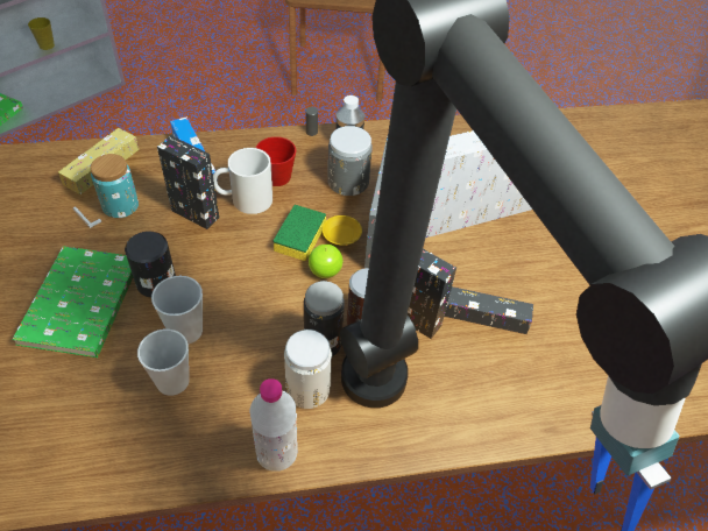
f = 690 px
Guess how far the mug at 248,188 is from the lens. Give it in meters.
1.4 m
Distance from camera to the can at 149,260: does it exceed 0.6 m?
yes
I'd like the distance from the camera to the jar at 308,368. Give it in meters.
1.1 m
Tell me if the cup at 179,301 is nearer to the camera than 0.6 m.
no
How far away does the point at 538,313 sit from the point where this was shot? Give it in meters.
1.3 m
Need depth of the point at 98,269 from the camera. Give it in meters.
1.3 m
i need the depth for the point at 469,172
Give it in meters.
1.3 m
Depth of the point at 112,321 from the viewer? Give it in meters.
1.2 m
